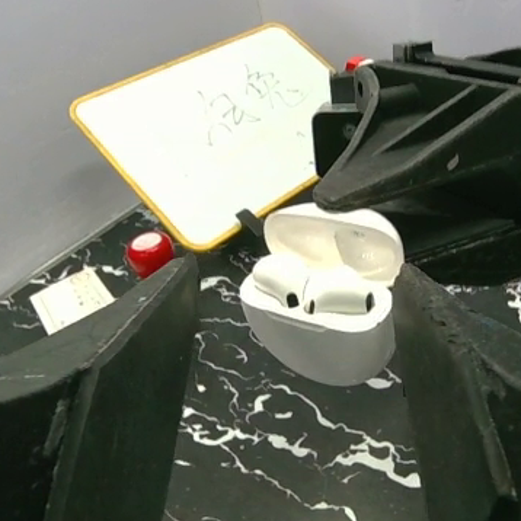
Does reaching the white charging case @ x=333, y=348 mean moving the hand left or right? Right
By how much, and which way, is the white earbud @ x=336, y=290 off to the side of the gripper? 12mm right
i need the depth for the white earbud @ x=336, y=290 ~160mm
Tell me the distance from the viewpoint to the white charging case. ~158mm
